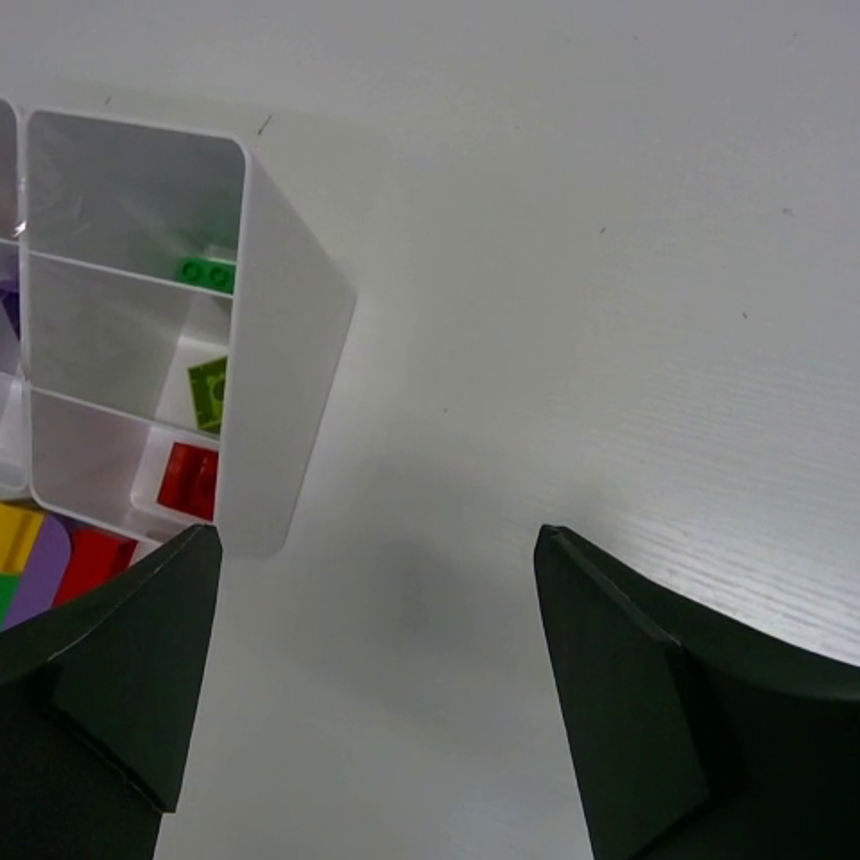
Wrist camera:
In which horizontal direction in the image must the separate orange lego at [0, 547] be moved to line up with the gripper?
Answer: right
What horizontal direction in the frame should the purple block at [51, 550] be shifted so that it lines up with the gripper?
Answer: right
